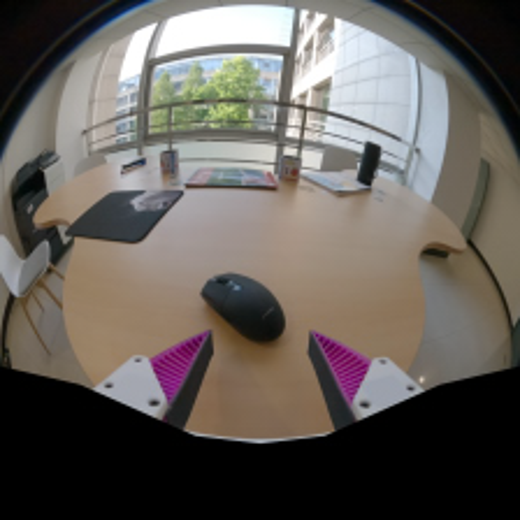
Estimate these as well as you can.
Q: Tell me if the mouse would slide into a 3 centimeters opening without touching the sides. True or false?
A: false
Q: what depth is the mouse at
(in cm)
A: 21.0 centimeters
